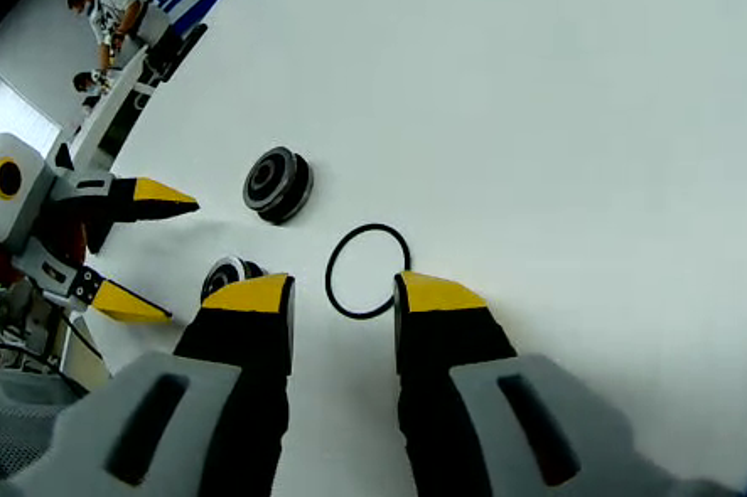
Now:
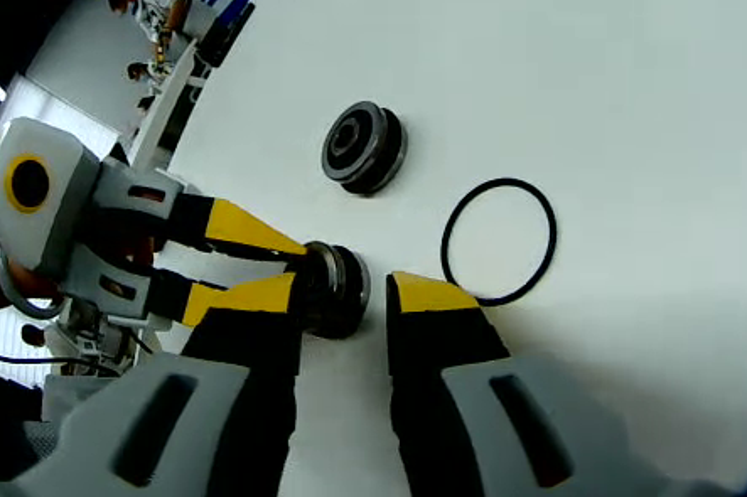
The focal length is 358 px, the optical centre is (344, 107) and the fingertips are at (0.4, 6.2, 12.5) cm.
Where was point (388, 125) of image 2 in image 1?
[297, 169]
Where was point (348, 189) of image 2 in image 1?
[262, 217]
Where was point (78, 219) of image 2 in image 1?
[38, 213]
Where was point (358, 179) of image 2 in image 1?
[269, 210]
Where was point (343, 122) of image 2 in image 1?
[262, 162]
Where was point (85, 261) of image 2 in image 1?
[35, 249]
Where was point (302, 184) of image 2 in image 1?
[226, 208]
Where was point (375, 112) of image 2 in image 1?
[288, 157]
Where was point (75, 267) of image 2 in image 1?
[28, 250]
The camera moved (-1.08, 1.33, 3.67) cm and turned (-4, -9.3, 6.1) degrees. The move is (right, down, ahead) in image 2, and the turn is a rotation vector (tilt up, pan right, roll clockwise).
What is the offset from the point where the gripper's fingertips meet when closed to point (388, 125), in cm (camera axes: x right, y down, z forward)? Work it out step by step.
In image 1: (297, 169)
Lens distortion: small
Corrected for the turn = (297, 169) rotated by (4, 9.3, -6.1) degrees = (361, 145)
Shift in x = 361 - 388 = -27 px
Pixels from centre = 361 - 344 = 17 px
Depth = (focal length * move right - pixels from centre * move ahead) / shift = (358 * (-1.08) - 17 * 3.67) / (-27) = (-386.64 - 62.39) / (-27) = -449.03 / (-27) = 16.6 cm
Right of the camera = (x - centre x) * depth / focal length = (388 - 344) * 16.6 / 358 = 2.0 cm
Down from the camera = (y - centre y) * depth / focal length = (125 - 107) * 16.6 / 358 = 0.8 cm
From the fingertips = (right, down, depth) - fingertips = (2.0, 0.8, 16.6) - (0.4, 6.2, 12.5) = (1.6, -5.4, 4.1) cm
Would closing now pinch that exact spot? no
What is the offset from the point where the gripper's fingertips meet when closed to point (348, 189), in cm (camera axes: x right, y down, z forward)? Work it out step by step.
In image 1: (262, 217)
Lens distortion: too large to triangulate
Estimated depth ≈ 16.6 cm
Right of the camera = (x - centre x) * depth / focal length = (348 - 344) * 16.6 / 358 = 0.2 cm
Down from the camera = (y - centre y) * depth / focal length = (189 - 107) * 16.6 / 358 = 3.8 cm
From the fingertips = (right, down, depth) - fingertips = (0.2, 3.8, 16.6) - (0.4, 6.2, 12.5) = (-0.2, -2.4, 4.1) cm
Would closing now pinch that exact spot? no
